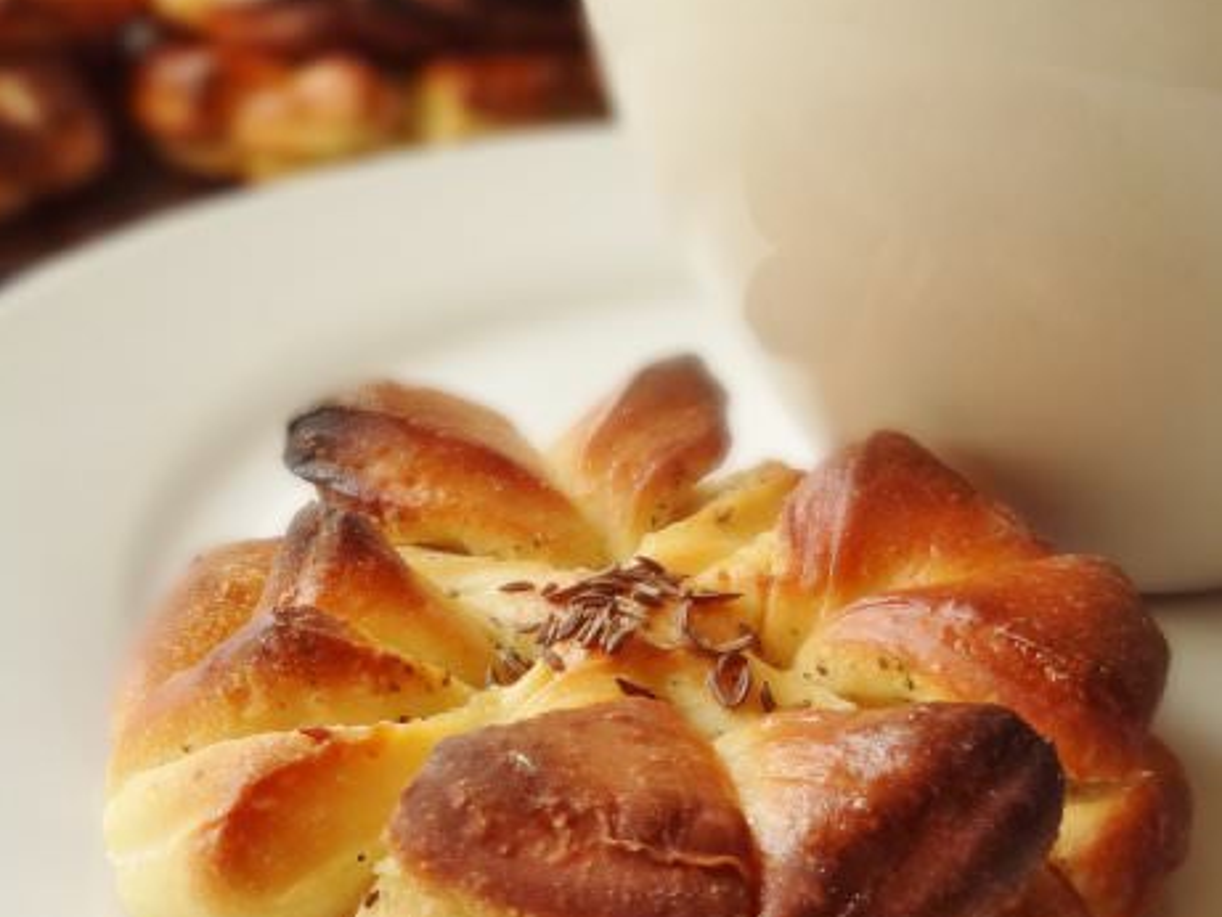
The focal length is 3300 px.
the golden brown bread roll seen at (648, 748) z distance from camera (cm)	30
